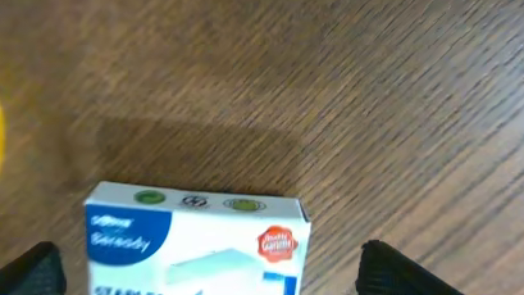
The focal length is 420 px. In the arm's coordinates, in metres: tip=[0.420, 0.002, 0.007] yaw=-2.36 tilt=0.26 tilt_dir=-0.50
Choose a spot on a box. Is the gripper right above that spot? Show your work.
Box: pixel (196, 254)
Spot straight below the gripper: (212, 259)
Gap right in the picture ≈ -0.004 m
Gap up in the picture ≈ 0.001 m
Picture right, in the arm's axes = (cos(yaw), sin(yaw)) = (cos(-2.36), sin(-2.36)) = (-0.710, -0.704)
Picture up, in the arm's axes = (-sin(yaw), cos(yaw)) = (0.704, -0.710)
Move = gap right * picture right + gap up * picture up = -0.004 * (-0.710, -0.704) + 0.001 * (0.704, -0.710) = (0.004, 0.002) m
New position = tip + move = (0.420, 0.002) + (0.004, 0.002) = (0.424, 0.004) m
Distance to move = sqrt(0.004^2 + 0.002^2) = 0.004 m
Lined up (within 0.02 m)? 0.004 < 0.02, so yes
